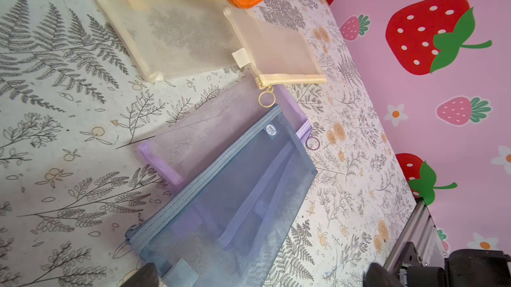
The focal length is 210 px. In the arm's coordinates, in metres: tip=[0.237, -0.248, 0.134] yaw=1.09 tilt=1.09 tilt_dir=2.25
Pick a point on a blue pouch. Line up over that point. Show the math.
Blue pouch: at (211, 241)
Where the gripper would land: (188, 270)
Error right in the picture ≈ 0.028 m
Error up in the picture ≈ 0.024 m
Picture right, in the arm's axes = (cos(yaw), sin(yaw)) = (cos(1.09), sin(1.09)) = (0.462, 0.887)
Picture up, in the arm's axes = (-sin(yaw), cos(yaw)) = (-0.887, 0.462)
Move = error right × picture right + error up × picture up = 0.028 × (0.462, 0.887) + 0.024 × (-0.887, 0.462) = (-0.008, 0.036) m
New position = tip + move = (0.237, -0.248) + (-0.008, 0.036) = (0.229, -0.212) m
Distance to move = √((-0.008)² + 0.036²) = 0.037 m
Lined up before the move (within 0.02 m)? 0.037 ≥ 0.02, so no
